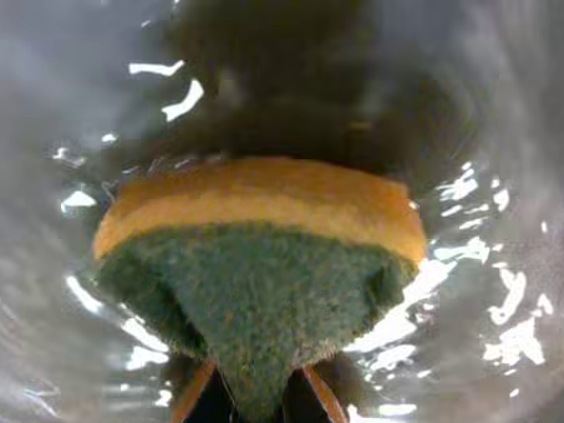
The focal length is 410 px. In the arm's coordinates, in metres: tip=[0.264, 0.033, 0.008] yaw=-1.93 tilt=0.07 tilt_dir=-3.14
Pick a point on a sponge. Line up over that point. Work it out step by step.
Sponge: pixel (258, 250)
Going straight down, the gripper lands at: (255, 353)
Gap right in the image ≈ 0.001 m
Gap up in the image ≈ 0.038 m
Image right, in the arm's axes = (cos(yaw), sin(yaw)) = (cos(-1.93), sin(-1.93)) = (-0.352, -0.936)
Image up, in the arm's axes = (-sin(yaw), cos(yaw)) = (0.936, -0.352)
Move = gap right × image right + gap up × image up = 0.001 × (-0.352, -0.936) + 0.038 × (0.936, -0.352) = (0.035, -0.014) m
New position = tip + move = (0.264, 0.033) + (0.035, -0.014) = (0.299, 0.019) m
Length of the move = √(0.035² + (-0.014)²) = 0.038 m
Already lined up (within 0.02 m)? 0.038 ≥ 0.02, so no
